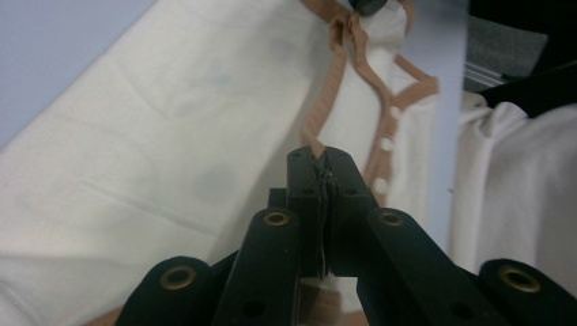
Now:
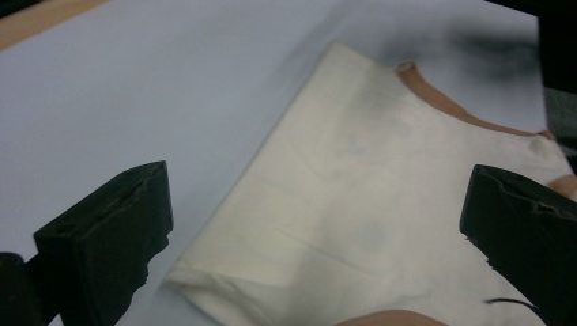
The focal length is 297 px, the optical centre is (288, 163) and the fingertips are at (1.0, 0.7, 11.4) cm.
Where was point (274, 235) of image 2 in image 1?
[77, 191]
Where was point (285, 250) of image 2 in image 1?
[89, 210]
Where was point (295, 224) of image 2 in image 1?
[113, 176]
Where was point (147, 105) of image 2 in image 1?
out of view
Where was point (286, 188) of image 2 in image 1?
[110, 130]
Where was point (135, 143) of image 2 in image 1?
out of view
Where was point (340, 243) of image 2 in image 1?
[171, 196]
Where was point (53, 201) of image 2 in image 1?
out of view
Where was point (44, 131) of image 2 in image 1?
out of view
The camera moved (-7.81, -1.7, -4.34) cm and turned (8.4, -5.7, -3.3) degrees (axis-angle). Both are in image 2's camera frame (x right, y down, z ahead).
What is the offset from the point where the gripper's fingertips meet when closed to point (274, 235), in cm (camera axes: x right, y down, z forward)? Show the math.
Same point in image 1: (77, 191)
Lens distortion: small
Without the rotation = (77, 191) rotated by (-8.4, 5.7, 3.3) degrees = (112, 222)
Disparity in x = 112 - 274 = -162 px
Pixels from centre = 112 - 288 = -176 px
Depth = (focal length · move right - pixels from centre · move ahead) / disparity = (297 · (-7.81) - (-176) · (-4.34)) / (-162) = (-2319.57 - 763.84) / (-162) = -3083.41 / (-162) = 19.0 cm
Right of the camera = (x - centre x) · depth / focal length = (274 - 288) · 19.0 / 297 = -0.9 cm
Down from the camera = (y - centre y) · depth / focal length = (235 - 163) · 19.0 / 297 = 4.6 cm
Offset = (right, down, depth) - fingertips = (-0.9, 4.6, 19.0) - (1.0, 0.7, 11.4) = (-1.9, 3.9, 7.6) cm
Would closing now pinch that exact spot? no
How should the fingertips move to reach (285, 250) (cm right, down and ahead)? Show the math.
Same point in image 1: (89, 210)
Lens distortion: small
Without the rotation = (89, 210) rotated by (-8.4, 5.7, 3.3) degrees = (121, 241)
Disparity in x = 121 - 285 = -164 px
Pixels from centre = 121 - 288 = -167 px
Depth = (focal length · move right - pixels from centre · move ahead) / disparity = (297 · (-7.81) - (-167) · (-4.34)) / (-164) = (-2319.57 - 724.78) / (-164) = -3044.35 / (-164) = 18.6 cm
Right of the camera = (x - centre x) · depth / focal length = (285 - 288) · 18.6 / 297 = -0.2 cm
Down from the camera = (y - centre y) · depth / focal length = (250 - 163) · 18.6 / 297 = 5.4 cm
Offset = (right, down, depth) - fingertips = (-0.2, 5.4, 18.6) - (1.0, 0.7, 11.4) = (-1.2, 4.7, 7.2) cm
Would closing now pinch that exact spot? no
